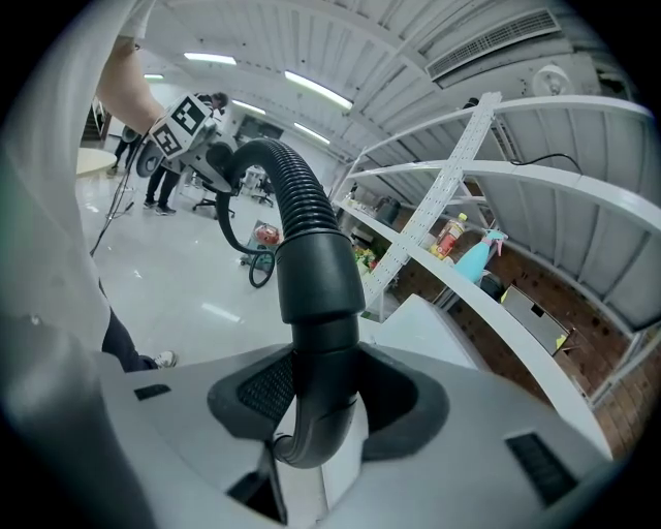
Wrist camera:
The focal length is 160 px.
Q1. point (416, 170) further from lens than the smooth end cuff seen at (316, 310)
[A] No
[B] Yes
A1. B

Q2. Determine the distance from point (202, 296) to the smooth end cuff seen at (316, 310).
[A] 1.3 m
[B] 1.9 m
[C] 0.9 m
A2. A

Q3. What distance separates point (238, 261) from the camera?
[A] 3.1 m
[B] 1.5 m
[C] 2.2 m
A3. B

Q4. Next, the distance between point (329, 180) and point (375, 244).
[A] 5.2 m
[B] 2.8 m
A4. A

